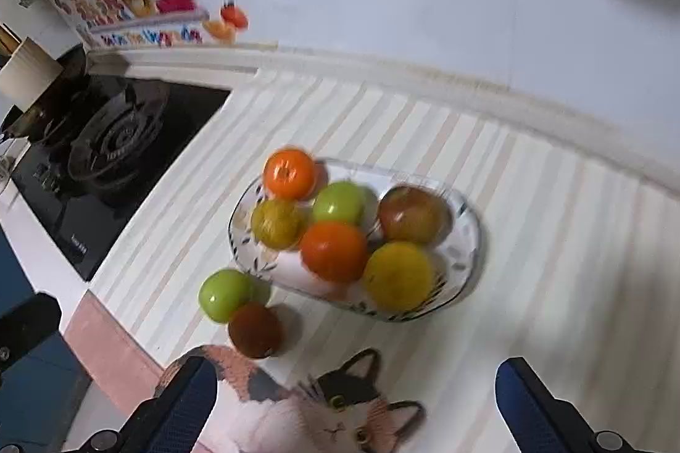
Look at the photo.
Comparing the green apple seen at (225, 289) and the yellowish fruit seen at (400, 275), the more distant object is the green apple.
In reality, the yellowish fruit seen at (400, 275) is 6 centimeters wide.
